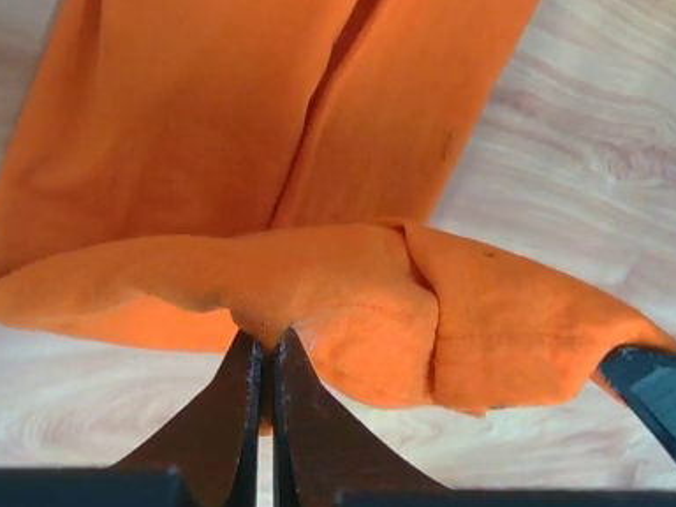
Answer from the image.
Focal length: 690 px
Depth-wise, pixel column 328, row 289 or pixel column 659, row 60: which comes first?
pixel column 328, row 289

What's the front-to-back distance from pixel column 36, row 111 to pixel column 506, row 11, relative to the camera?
~7.9 cm

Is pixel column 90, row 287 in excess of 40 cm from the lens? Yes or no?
no

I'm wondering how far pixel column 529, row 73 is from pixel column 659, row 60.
~9.9 cm

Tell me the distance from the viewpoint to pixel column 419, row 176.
~31.7 cm

